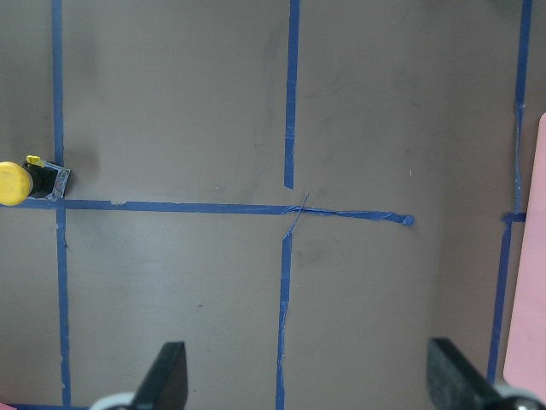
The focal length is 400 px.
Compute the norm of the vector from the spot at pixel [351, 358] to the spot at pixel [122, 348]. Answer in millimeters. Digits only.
253

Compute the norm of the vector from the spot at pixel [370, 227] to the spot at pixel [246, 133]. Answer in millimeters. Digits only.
164

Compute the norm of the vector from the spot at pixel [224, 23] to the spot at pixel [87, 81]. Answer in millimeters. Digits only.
152

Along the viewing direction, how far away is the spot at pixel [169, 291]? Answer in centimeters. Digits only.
43.0

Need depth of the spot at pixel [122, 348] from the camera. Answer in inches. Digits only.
17.2

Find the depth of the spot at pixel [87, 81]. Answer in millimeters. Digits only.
405

